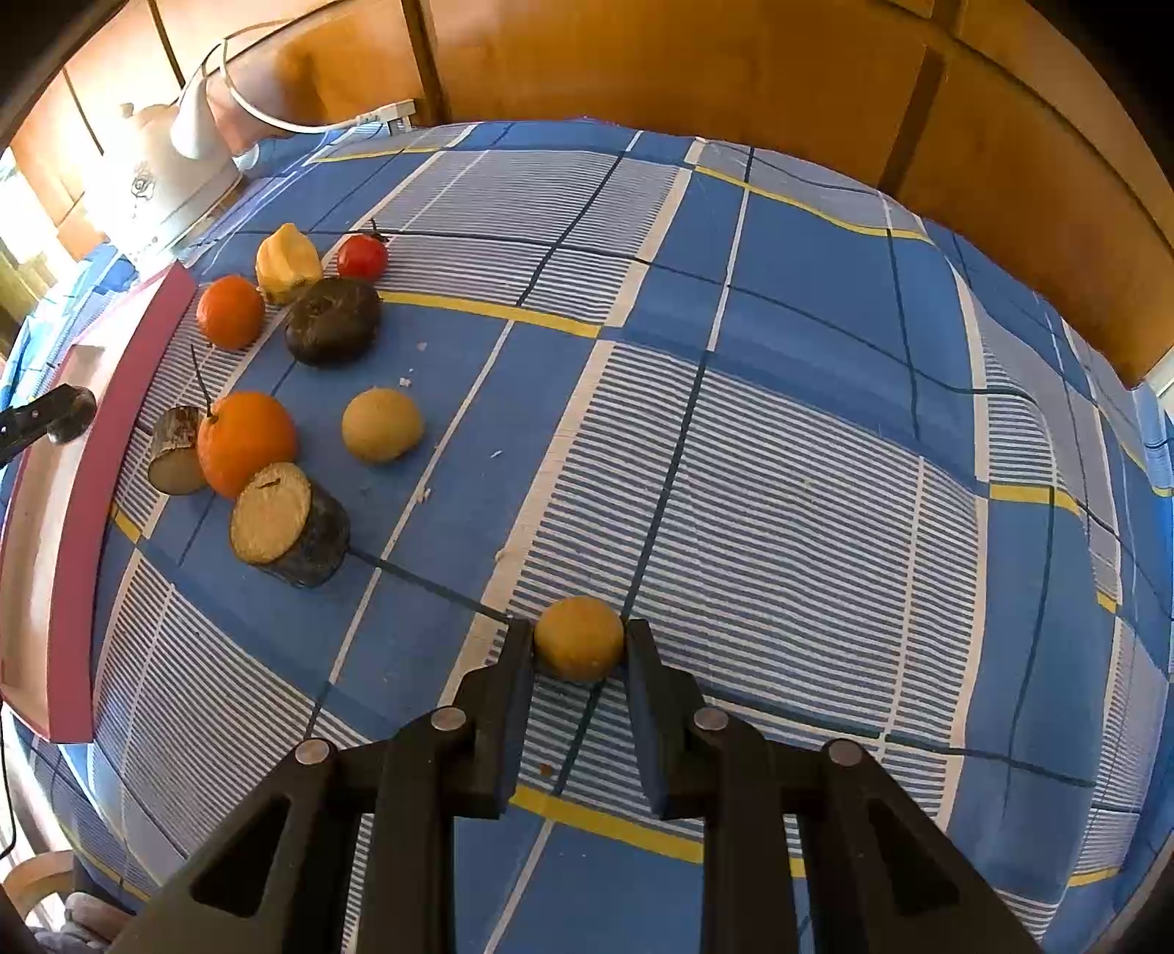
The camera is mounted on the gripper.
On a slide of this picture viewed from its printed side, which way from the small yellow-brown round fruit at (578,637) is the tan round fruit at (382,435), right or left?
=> left
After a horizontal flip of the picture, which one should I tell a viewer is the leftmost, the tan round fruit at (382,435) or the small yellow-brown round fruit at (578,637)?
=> the small yellow-brown round fruit
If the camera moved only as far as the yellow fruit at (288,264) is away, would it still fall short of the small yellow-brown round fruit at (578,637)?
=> no
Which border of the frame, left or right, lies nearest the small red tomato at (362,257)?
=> left
